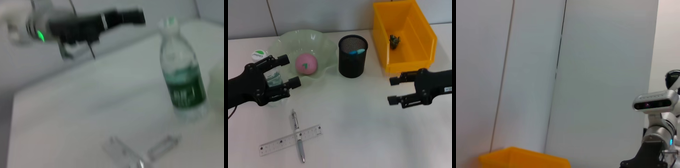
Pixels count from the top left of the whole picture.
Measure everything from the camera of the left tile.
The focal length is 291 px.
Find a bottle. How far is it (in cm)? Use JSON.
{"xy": [183, 76], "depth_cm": 44.6}
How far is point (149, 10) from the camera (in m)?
0.89
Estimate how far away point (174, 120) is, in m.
0.50
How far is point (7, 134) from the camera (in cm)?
83.1
